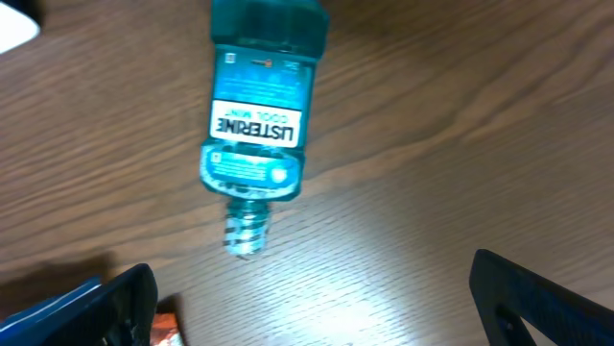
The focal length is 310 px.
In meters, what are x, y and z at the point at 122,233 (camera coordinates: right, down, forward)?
(-0.147, 0.050, 0.250)

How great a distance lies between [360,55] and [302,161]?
9.3 centimetres

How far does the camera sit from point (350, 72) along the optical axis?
0.23 m

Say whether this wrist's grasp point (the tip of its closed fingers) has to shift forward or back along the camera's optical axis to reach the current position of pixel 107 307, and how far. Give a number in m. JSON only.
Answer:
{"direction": "back", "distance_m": 0.022}

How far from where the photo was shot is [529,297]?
0.230 ft

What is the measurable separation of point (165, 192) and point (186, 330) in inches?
4.74

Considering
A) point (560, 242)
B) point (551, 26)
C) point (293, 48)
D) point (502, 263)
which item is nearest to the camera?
point (502, 263)

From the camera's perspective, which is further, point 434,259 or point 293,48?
point 434,259

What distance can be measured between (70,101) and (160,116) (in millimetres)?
69

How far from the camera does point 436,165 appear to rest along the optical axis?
247 mm

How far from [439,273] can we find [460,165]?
92 millimetres

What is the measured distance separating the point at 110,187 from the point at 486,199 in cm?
30.2

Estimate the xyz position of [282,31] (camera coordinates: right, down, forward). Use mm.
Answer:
(-14, -89, 196)

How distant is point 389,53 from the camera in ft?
0.77

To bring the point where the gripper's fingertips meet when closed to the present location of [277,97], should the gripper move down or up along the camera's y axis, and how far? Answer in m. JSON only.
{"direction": "up", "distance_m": 0.082}

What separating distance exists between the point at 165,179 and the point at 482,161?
0.25 m

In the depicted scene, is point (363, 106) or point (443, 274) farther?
point (443, 274)

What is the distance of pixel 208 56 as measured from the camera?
231 millimetres

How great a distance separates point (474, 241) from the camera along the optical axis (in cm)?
25.7

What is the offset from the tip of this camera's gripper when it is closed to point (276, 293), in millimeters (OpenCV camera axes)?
(-23, 67, 166)

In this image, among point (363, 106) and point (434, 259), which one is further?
point (434, 259)

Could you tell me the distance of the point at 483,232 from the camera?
25.6 centimetres

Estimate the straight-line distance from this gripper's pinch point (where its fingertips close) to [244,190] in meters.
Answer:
0.12

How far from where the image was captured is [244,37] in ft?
0.65

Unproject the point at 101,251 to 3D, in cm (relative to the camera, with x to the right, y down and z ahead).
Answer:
(-16.6, 6.5, 25.2)

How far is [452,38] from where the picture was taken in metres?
0.23

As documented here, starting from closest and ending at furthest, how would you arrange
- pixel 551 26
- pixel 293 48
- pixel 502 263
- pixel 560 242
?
pixel 502 263 → pixel 293 48 → pixel 551 26 → pixel 560 242
